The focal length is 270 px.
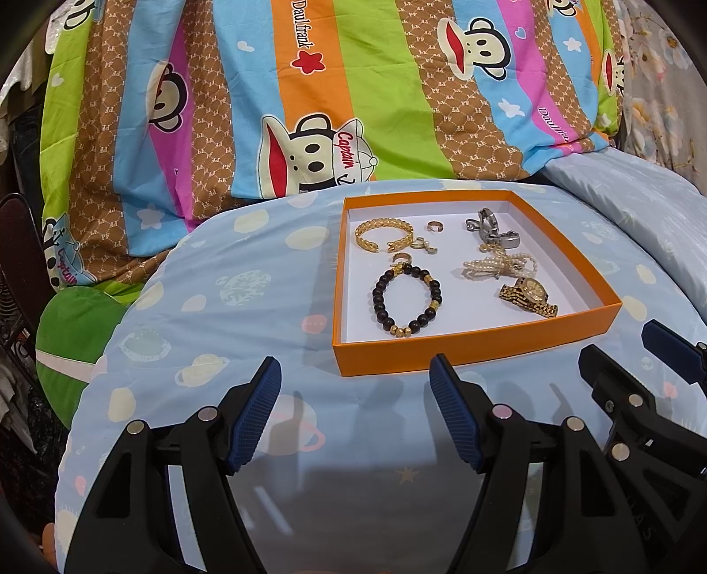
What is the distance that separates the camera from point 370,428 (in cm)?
13.1

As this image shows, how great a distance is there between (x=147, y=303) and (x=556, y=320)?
14.51 inches

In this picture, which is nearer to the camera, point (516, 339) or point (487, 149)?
point (516, 339)

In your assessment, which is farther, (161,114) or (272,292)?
(161,114)

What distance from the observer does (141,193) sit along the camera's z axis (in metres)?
0.40

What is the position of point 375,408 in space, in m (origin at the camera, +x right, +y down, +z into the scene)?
(0.012, 0.067, 0.140)

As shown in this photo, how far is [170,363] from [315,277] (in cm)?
14.7

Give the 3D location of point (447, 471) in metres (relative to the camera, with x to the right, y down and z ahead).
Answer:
(0.046, 0.091, 0.106)

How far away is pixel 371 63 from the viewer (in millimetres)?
410

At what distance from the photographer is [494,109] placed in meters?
0.43

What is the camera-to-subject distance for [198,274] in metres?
0.27

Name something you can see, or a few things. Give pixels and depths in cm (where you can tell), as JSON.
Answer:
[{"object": "bed", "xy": [221, 309], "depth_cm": 21.9}, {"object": "orange tray", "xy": [464, 353], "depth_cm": 14.3}, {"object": "green cushion", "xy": [66, 336]}]

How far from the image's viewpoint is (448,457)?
0.11m

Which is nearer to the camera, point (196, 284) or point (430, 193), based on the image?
point (196, 284)

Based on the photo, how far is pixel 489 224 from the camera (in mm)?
252

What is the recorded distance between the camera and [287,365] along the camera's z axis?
170mm

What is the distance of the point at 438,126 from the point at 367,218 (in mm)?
299

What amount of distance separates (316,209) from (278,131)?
19.8 centimetres
